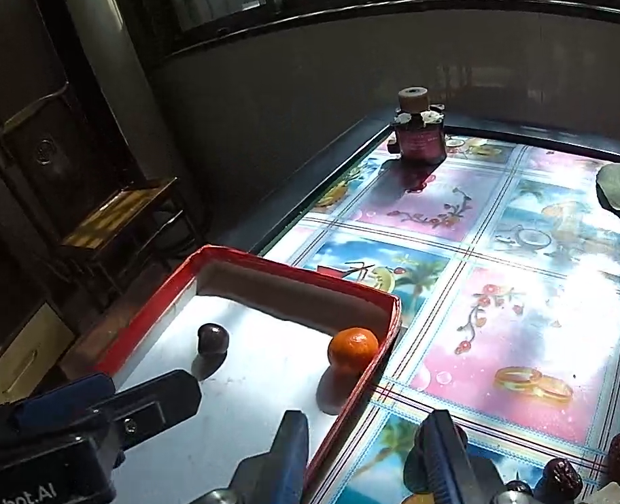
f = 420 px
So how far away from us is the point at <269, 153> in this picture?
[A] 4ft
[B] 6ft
B
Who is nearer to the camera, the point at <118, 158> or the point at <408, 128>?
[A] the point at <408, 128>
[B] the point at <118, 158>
A
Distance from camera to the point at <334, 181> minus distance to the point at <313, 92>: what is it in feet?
-3ft.
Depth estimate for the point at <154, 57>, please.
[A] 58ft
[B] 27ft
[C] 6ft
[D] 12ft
C
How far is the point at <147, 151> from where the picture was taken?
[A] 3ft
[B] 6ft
B
